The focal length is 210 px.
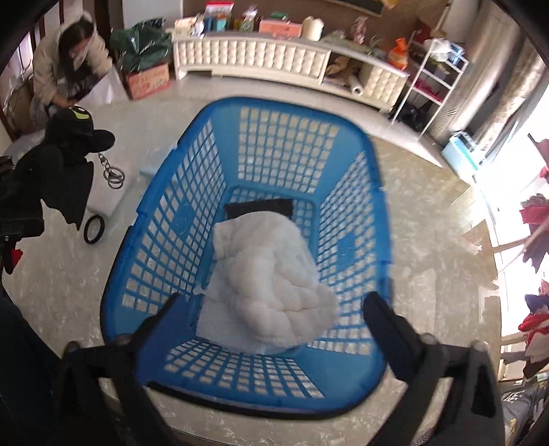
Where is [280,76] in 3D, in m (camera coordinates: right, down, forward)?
(0.041, -1.041, 1.250)

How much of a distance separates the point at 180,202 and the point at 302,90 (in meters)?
1.499

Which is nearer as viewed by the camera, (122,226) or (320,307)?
(320,307)

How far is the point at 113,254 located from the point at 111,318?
0.194 meters

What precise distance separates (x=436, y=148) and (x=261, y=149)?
5.723 ft

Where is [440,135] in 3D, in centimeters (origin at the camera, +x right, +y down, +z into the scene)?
(133.7, -73.2, 121.6)

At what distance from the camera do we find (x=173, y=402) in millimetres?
154

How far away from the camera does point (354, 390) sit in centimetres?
8.8

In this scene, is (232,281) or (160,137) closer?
(232,281)

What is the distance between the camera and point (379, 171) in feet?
0.565

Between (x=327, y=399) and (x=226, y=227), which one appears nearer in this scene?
(x=327, y=399)

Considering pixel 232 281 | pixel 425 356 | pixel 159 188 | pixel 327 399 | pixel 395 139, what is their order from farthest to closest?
pixel 395 139 → pixel 232 281 → pixel 159 188 → pixel 327 399 → pixel 425 356

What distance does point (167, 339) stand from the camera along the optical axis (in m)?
0.072

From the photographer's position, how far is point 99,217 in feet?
0.819

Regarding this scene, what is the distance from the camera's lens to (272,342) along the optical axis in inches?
6.14

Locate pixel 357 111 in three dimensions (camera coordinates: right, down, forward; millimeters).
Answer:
(587, -796, 1278)

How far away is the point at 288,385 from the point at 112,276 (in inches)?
5.16

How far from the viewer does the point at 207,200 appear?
0.237 m

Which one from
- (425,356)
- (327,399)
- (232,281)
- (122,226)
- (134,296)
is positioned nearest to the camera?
(425,356)

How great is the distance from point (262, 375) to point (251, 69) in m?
1.636

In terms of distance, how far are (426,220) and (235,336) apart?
1.211 ft

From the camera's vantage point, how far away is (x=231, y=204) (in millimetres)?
274

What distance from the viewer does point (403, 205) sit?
1.081ft
